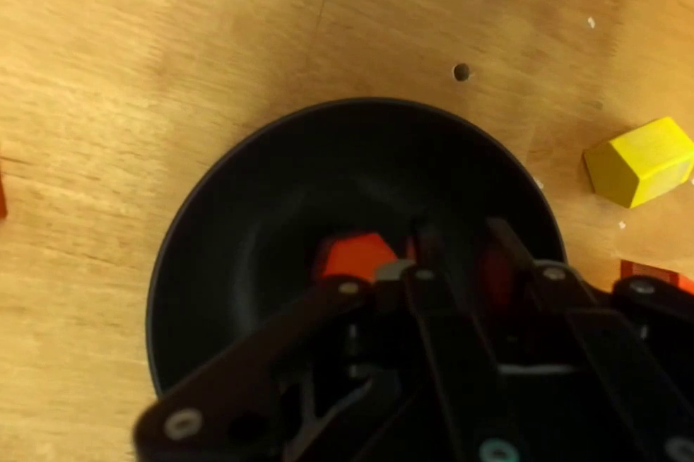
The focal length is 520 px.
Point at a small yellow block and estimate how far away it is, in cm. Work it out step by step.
Pixel: (640, 164)
Opposite edges: (629, 131), (658, 195)
Size in the image = √((658 − 629)² + (195 − 131)²) = 70 px
True size ≈ 3.8 cm
Depth = focal length × true size / size in the image = 520 × 3.8 / 70 = 28.2 cm
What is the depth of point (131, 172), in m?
0.239
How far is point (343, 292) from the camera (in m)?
0.116
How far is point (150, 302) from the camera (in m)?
0.189
